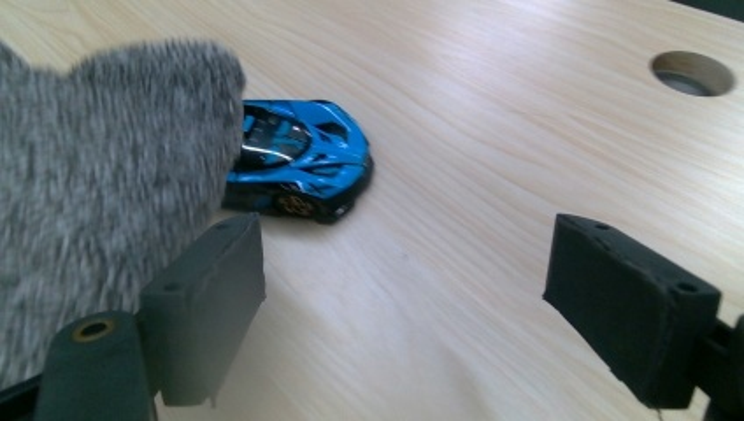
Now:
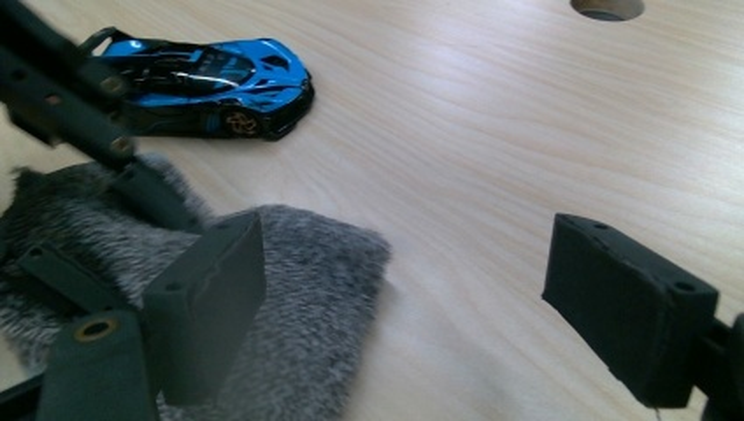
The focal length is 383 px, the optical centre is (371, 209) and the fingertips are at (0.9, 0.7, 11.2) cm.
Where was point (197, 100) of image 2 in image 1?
[247, 177]
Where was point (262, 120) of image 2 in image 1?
[320, 204]
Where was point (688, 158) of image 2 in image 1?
out of view
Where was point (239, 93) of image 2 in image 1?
[295, 171]
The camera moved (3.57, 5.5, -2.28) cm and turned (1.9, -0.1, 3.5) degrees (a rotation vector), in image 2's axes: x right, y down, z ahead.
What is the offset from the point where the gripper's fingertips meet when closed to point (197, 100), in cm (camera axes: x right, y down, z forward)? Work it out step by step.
Match in image 1: (247, 177)
Lens distortion: small
With the camera's turn undone = (247, 177) rotated by (-1.9, 0.1, -3.5) degrees = (247, 197)
Shift in y = 197 − 100 = 97 px
Pixels from centre = 197 − 209 = -12 px
Depth = (focal length × move down − pixels from centre × move ahead) ÷ shift = (383 × 5.5 − (-12) × (-2.28)) ÷ 97 = (2106.5 − 27.36) ÷ 97 = 2079.14 ÷ 97 = 21.4 cm
Right of the camera = (x − centre x) × depth ÷ focal length = (197 − 371) × 21.4 ÷ 383 = -9.7 cm
Down from the camera = (y − centre y) × depth ÷ focal length = (100 − 209) × 21.4 ÷ 383 = -6.1 cm
Offset = (right, down, depth) − fingertips = (-9.7, -6.1, 21.4) − (0.9, 0.7, 11.2) = (-10.6, -6.8, 10.2) cm
Is that point where the fingertips would close? no
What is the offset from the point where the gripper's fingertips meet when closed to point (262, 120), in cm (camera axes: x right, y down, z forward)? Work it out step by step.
Match in image 1: (320, 204)
Lens distortion: small
With the camera's turn undone = (320, 204) rotated by (-1.9, 0.1, -3.5) degrees = (321, 220)
Shift in y = 220 − 120 = 100 px
Pixels from centre = 220 − 209 = 11 px
Depth = (focal length × move down − pixels from centre × move ahead) ÷ shift = (383 × 5.5 − 11 × (-2.28)) ÷ 100 = (2106.5 − (-25.08)) ÷ 100 = 2131.58 ÷ 100 = 21.3 cm
Right of the camera = (x − centre x) × depth ÷ focal length = (262 − 371) × 21.3 ÷ 383 = -6.1 cm
Down from the camera = (y − centre y) × depth ÷ focal length = (120 − 209) × 21.3 ÷ 383 = -4.9 cm
Offset = (right, down, depth) − fingertips = (-6.1, -4.9, 21.3) − (0.9, 0.7, 11.2) = (-7.0, -5.6, 10.1) cm
Is that point where the fingertips would close? no
